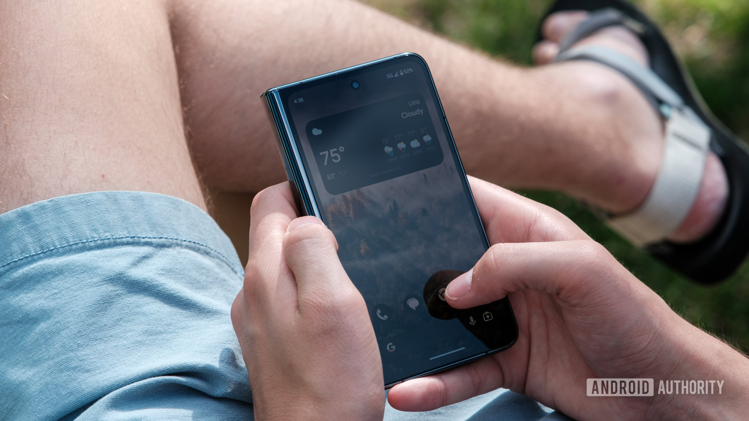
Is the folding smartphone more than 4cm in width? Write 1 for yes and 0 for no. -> 1
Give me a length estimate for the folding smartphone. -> 14.9cm
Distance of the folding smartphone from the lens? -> 37.2cm
